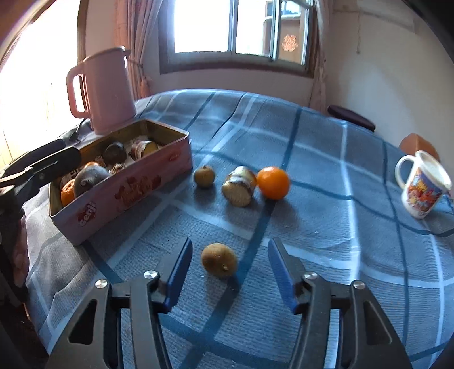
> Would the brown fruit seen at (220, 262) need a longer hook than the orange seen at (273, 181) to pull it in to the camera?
no
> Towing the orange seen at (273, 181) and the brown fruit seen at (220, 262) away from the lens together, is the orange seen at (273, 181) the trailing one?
no
